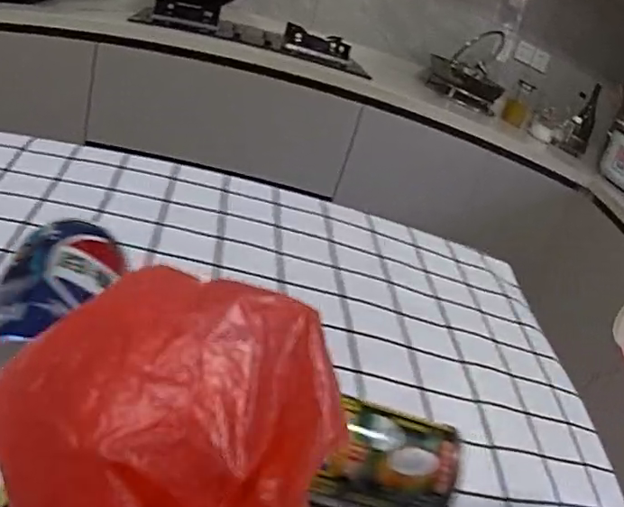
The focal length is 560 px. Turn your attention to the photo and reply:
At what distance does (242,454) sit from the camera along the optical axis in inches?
3.06

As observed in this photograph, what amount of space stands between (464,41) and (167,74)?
1228 millimetres

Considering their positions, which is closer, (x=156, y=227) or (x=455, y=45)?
(x=156, y=227)

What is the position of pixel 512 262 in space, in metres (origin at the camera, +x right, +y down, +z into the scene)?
(0.738, 0.011, 1.917)

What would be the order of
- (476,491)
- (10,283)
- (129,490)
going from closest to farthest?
(129,490), (10,283), (476,491)

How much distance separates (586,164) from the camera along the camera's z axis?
1.989 meters

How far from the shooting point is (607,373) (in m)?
1.509

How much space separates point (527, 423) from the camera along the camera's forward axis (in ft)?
1.164

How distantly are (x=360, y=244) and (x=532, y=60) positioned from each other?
6.674ft

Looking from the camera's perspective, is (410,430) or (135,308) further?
(410,430)

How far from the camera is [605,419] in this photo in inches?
57.31

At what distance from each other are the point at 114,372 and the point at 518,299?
19.61 inches

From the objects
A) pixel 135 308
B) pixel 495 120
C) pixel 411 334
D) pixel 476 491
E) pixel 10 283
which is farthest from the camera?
pixel 495 120

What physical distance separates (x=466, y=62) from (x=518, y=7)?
0.351 meters

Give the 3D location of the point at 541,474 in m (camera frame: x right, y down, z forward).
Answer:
(0.157, 0.130, 0.315)

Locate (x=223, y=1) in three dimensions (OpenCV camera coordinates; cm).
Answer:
(-23.4, -82.1, 165.1)

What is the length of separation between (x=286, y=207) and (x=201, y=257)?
0.420ft

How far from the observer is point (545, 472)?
31.8 centimetres

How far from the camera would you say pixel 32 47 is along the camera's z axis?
1.370 m

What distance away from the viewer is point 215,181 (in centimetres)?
48.3

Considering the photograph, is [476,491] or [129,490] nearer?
[129,490]

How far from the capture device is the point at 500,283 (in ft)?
1.734

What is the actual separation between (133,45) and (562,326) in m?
1.619
